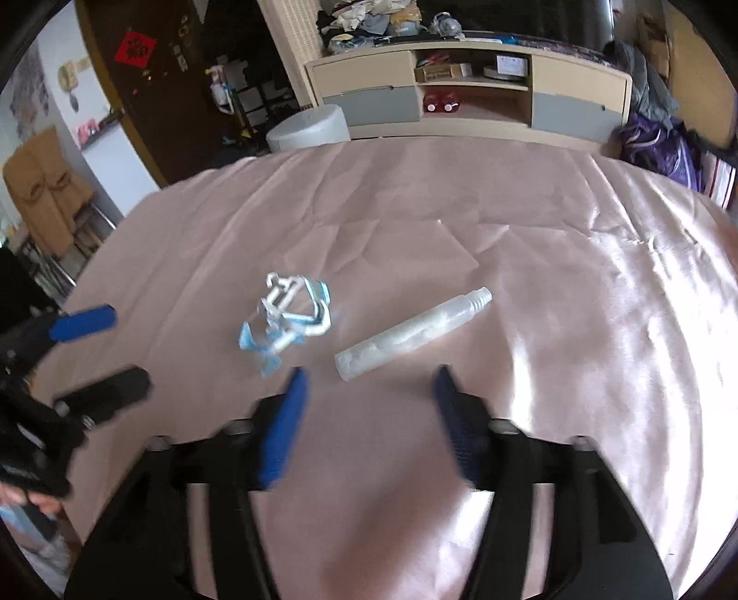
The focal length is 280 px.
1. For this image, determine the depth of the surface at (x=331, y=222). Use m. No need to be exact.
0.21 m.
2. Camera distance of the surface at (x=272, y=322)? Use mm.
141 mm.
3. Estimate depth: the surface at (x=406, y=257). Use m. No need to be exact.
0.17 m.
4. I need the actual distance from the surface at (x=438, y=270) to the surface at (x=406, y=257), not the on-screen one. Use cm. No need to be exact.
2 cm.
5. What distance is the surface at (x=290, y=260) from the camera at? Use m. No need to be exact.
0.19 m.
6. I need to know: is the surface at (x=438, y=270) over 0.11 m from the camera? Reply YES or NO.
YES.
